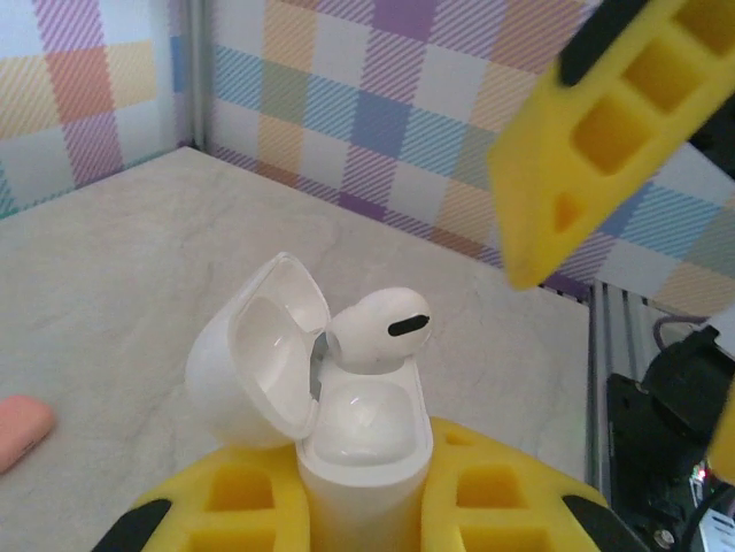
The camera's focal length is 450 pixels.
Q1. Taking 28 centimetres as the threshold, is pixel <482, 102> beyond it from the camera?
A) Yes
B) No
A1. A)

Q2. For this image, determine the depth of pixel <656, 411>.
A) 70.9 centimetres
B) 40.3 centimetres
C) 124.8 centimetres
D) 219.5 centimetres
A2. B)

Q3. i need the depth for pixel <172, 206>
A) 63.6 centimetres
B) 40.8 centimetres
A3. A)

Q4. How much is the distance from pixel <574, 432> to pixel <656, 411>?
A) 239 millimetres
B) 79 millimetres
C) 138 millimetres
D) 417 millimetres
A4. B)

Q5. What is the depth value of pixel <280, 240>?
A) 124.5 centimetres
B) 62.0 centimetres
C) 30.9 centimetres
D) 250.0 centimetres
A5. B)

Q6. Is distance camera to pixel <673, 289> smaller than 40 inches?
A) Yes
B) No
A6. A)

